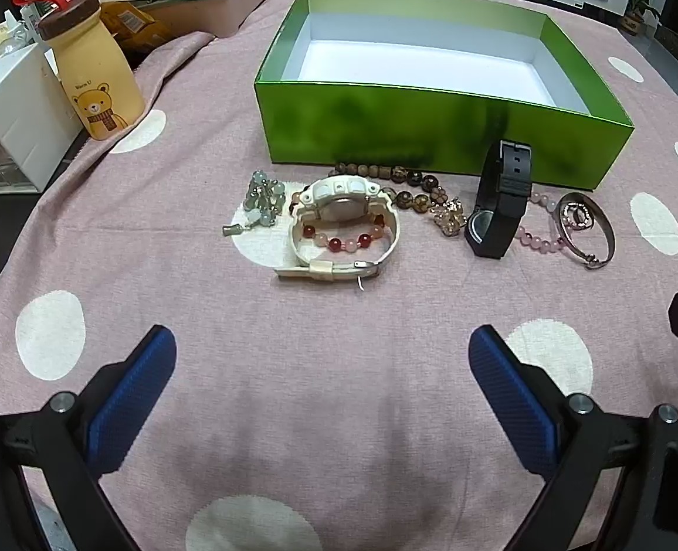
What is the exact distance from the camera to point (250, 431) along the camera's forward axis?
0.580 feet

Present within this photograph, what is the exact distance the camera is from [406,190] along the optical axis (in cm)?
24.9

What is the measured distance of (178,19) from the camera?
32.6 centimetres

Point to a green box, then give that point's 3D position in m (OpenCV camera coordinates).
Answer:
[438,129], at (0.067, -0.094, 0.216)

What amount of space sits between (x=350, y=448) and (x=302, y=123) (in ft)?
0.655

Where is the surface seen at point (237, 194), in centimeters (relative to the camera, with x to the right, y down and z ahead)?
(-7.3, -5.8, 24.7)

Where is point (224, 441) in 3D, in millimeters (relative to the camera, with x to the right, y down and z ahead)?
(-60, 92, 173)

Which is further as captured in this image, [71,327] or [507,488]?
[71,327]

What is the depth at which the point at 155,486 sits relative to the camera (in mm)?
158

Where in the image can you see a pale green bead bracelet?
(263,202)

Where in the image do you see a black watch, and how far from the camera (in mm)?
[500, 205], 186 mm

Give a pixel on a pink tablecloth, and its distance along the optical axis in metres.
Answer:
(321,439), 0.175 metres

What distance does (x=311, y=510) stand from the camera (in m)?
0.158

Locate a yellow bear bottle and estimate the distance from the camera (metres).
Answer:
(95, 70), 0.225 metres

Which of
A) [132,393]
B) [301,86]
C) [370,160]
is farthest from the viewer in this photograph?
[370,160]

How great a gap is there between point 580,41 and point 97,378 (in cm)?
67.6

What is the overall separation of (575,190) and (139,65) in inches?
18.62

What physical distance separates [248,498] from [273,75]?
0.894ft

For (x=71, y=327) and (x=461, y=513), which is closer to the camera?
(x=461, y=513)

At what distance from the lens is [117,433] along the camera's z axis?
0.069m

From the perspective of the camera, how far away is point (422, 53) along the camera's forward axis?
0.334 meters

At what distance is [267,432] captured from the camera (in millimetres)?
177

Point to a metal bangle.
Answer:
(588, 228)
